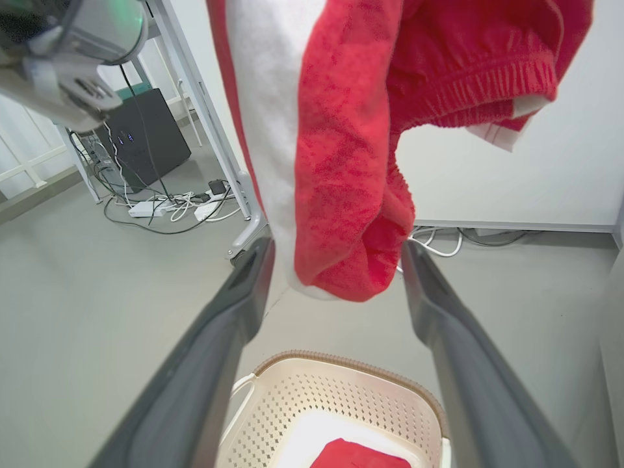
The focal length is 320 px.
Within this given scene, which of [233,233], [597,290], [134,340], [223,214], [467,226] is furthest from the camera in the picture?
[223,214]

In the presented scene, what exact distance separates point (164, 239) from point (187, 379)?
1.362 metres

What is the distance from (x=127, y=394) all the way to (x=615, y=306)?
910 mm

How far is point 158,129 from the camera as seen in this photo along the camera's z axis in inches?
82.32

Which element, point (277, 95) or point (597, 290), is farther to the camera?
point (597, 290)

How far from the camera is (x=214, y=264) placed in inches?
41.58

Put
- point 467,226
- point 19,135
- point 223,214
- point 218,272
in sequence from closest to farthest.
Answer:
point 467,226, point 218,272, point 223,214, point 19,135

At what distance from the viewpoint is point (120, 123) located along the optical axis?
1.771 m

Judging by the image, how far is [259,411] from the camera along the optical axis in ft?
1.645

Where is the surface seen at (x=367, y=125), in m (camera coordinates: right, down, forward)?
(0.015, -0.030, 0.087)

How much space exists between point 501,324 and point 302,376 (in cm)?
40.3

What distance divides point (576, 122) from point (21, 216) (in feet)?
9.785

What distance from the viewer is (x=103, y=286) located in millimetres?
1153

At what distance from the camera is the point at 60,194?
237.7 cm

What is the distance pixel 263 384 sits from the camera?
499mm

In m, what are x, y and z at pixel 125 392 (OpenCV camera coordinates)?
(-0.419, 0.357, 0.739)

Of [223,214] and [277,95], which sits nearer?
[277,95]

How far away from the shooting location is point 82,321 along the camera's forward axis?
3.337 feet

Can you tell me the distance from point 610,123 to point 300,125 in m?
0.695

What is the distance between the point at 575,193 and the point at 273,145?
751mm

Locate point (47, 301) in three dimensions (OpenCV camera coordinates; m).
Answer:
(-0.943, 0.242, 1.178)

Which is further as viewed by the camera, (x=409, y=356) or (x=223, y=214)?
(x=223, y=214)

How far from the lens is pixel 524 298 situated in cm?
62.7
